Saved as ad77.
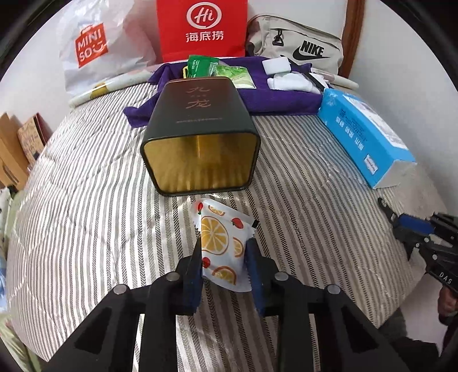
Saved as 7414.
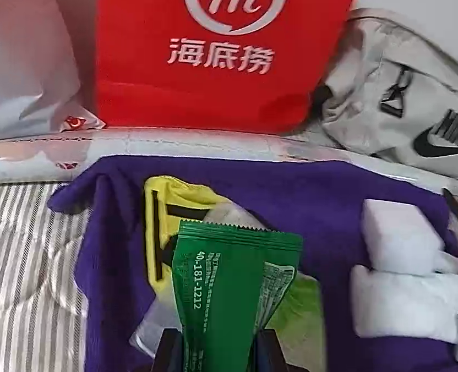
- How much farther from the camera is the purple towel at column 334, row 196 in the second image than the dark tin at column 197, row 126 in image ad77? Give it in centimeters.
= 20.6
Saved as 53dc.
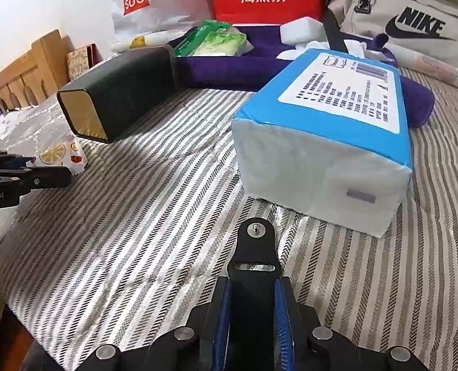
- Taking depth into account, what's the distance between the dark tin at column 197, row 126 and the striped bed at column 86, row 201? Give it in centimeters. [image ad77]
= 14.4
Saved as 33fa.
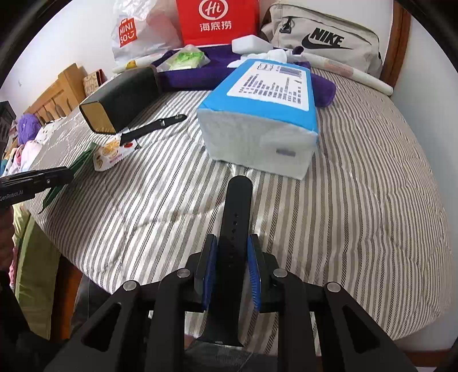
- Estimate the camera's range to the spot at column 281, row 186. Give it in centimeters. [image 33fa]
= 14.9
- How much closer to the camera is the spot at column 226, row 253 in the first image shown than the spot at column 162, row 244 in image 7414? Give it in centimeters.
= 10.9
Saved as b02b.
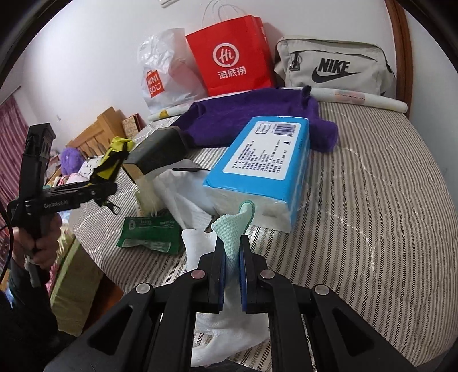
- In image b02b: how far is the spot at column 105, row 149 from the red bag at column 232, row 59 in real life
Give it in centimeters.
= 123.1
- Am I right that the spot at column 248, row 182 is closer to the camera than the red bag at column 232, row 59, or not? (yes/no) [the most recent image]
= Yes
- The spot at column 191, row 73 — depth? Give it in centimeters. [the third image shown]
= 28.5
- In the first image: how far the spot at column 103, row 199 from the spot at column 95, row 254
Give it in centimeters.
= 5.7
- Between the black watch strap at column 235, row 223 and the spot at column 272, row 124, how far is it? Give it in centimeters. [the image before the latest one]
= 7.5
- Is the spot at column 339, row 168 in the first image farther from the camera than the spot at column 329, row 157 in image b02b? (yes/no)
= No
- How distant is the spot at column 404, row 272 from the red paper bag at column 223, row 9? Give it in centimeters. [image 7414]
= 26.2
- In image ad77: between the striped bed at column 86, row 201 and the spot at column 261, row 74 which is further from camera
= spot at column 261, row 74
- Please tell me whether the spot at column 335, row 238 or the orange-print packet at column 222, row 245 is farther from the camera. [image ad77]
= spot at column 335, row 238
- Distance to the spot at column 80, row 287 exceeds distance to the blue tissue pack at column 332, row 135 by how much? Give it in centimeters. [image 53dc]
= 2.7
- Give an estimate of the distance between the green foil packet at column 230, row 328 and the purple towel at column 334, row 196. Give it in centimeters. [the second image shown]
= 22.1
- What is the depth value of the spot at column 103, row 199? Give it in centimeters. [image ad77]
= 14.5
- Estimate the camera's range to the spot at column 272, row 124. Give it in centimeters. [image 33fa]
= 10.9
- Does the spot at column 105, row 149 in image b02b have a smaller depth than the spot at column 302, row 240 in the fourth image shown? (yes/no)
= No
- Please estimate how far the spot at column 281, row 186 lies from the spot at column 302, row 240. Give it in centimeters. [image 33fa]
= 5.1
